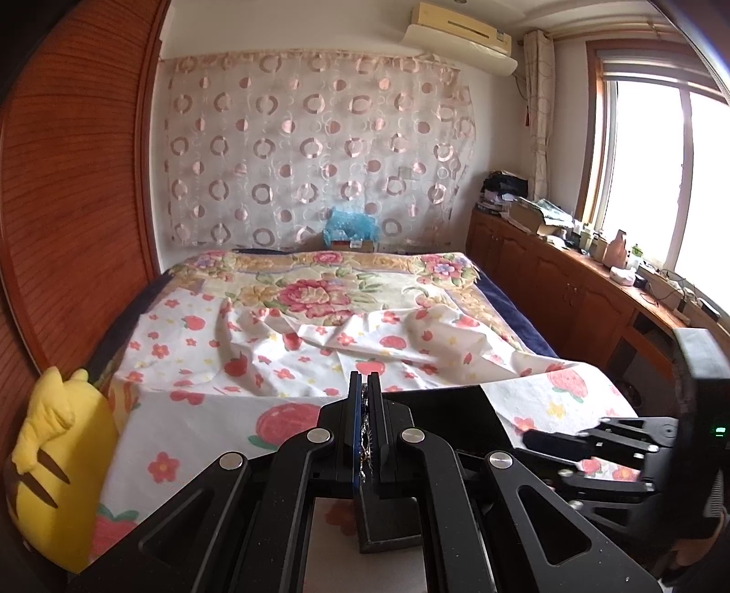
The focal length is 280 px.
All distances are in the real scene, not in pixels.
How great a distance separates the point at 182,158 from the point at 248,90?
2.153 ft

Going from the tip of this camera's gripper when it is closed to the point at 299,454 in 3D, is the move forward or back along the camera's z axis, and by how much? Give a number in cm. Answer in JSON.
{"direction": "back", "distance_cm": 6.2}

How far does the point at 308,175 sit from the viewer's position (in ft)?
5.703

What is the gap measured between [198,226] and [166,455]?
6.507 feet

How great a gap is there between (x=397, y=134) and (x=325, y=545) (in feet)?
6.848

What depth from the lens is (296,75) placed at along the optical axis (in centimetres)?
133.2

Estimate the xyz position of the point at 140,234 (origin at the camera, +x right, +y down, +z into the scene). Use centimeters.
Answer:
(-89.6, -30.3, 82.9)

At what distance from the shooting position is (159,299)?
0.787 meters

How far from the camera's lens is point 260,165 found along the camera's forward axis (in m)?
1.622

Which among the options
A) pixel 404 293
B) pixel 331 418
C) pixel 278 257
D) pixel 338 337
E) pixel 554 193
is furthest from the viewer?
pixel 554 193

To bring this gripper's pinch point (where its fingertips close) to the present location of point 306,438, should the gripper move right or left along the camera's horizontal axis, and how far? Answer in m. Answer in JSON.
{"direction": "left", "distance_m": 0.017}

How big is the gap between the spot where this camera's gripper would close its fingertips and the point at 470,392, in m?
0.157

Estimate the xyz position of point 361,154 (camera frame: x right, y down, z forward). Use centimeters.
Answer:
(-2.1, -107.9, 173.3)

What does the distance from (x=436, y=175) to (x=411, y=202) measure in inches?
11.21

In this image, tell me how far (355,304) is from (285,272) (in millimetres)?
387

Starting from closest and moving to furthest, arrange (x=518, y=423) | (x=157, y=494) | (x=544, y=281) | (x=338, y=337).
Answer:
1. (x=157, y=494)
2. (x=518, y=423)
3. (x=338, y=337)
4. (x=544, y=281)

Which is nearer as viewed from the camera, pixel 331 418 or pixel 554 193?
pixel 331 418

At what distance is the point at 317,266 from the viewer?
4.077ft

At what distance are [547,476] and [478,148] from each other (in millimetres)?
2287

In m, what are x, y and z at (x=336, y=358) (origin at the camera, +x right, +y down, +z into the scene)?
(-0.076, 0.129, 0.742)

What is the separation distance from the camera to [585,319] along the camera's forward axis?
1107 mm

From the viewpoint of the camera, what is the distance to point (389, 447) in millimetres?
78

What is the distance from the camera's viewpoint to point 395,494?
0.066 meters

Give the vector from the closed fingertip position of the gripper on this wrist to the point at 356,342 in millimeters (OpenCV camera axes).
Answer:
(-23, 58, 668)

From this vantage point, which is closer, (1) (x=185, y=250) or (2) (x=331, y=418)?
(2) (x=331, y=418)

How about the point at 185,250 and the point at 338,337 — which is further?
the point at 185,250

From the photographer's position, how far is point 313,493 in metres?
0.066
